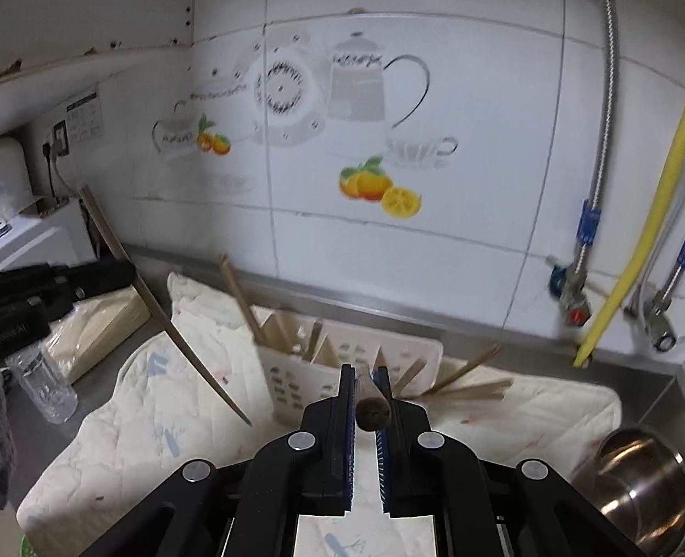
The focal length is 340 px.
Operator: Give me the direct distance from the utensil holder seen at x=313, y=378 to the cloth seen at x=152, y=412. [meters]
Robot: Around 0.278 meters
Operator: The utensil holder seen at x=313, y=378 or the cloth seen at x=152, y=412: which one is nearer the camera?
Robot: The utensil holder
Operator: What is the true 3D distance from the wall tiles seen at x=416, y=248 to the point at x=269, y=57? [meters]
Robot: Around 0.297 meters
